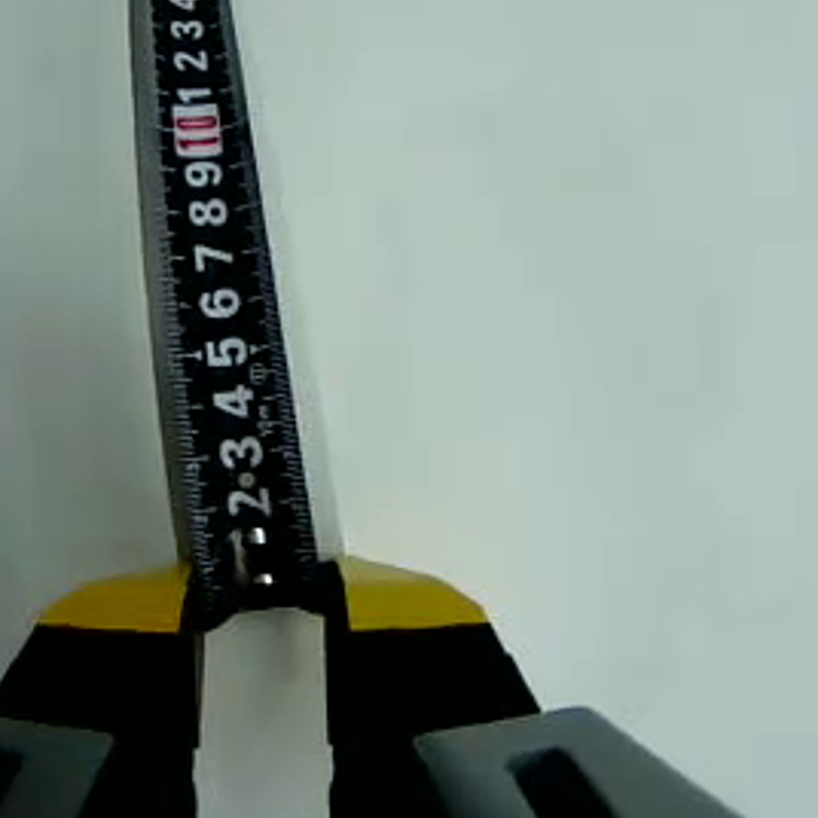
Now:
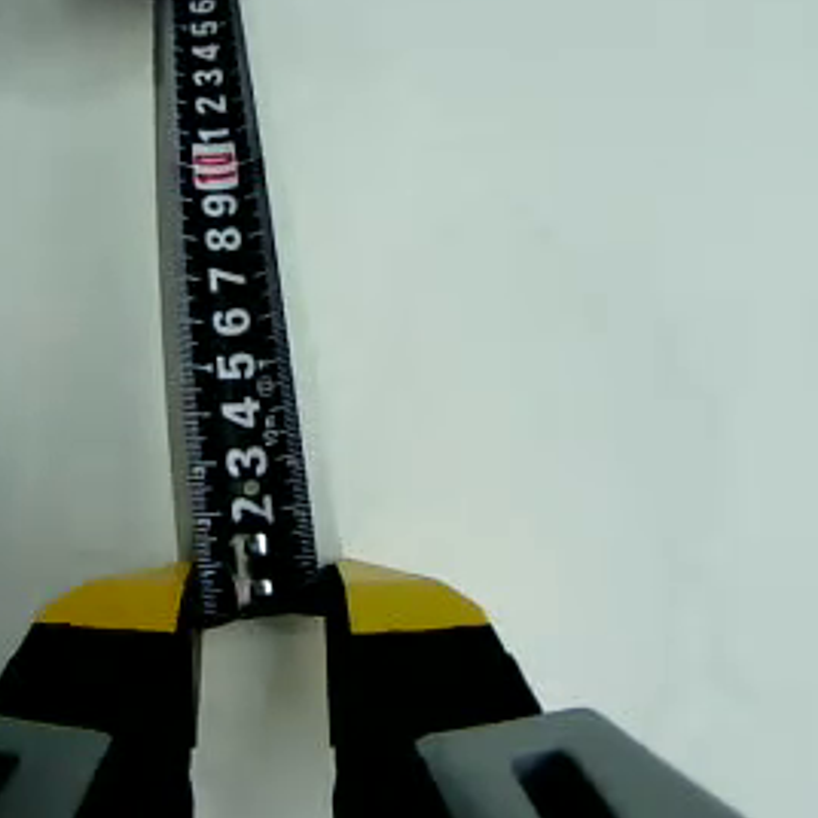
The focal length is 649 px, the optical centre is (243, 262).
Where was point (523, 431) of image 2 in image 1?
[473, 183]
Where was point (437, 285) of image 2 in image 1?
[385, 53]
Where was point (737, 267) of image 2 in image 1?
[686, 69]
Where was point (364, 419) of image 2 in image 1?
[316, 163]
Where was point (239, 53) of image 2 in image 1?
out of view
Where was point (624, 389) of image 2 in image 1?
[573, 156]
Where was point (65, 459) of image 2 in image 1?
[33, 208]
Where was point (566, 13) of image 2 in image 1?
out of view
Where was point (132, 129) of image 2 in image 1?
out of view
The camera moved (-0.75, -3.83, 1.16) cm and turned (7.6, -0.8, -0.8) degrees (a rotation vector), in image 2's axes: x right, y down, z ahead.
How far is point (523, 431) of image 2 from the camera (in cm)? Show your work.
Same point in image 1: (473, 183)
Lens distortion: too large to triangulate
Depth by eye ~ 13.8 cm
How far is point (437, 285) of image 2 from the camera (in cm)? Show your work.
Same point in image 1: (385, 53)
Lens distortion: too large to triangulate
Depth by eye ~ 15.4 cm
